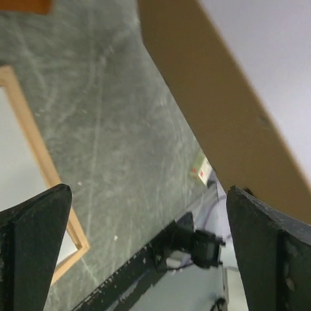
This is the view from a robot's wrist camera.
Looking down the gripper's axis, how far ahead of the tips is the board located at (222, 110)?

7.0 in.

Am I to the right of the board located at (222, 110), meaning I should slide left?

No.

